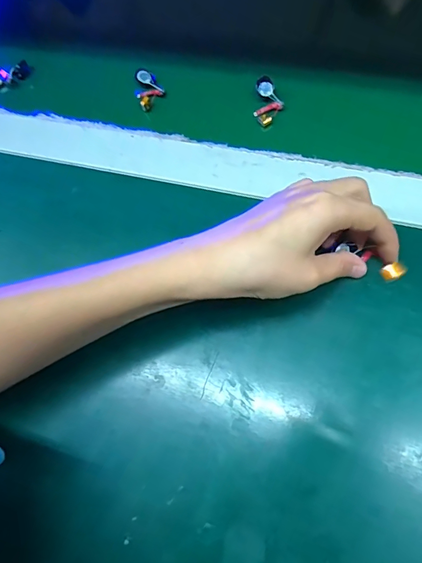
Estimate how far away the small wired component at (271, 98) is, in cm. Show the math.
Edge pixels: (265, 75), (265, 127)
True size ≈ 4.4 cm
Size in the image = 127 - 75 = 52 px
Focal length ≈ 390 px
Distance = focal length · true size / size in the image = 390 · 4.4 / 52 = 33.0 cm
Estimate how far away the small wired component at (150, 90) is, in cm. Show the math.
Edge pixels: (140, 68), (160, 97)
True size ≈ 3.2 cm
Size in the image = √((160 - 140)² + (97 - 68)²) = 35 px
Distance = focal length · true size / size in the image = 390 · 3.2 / 35 = 35.7 cm
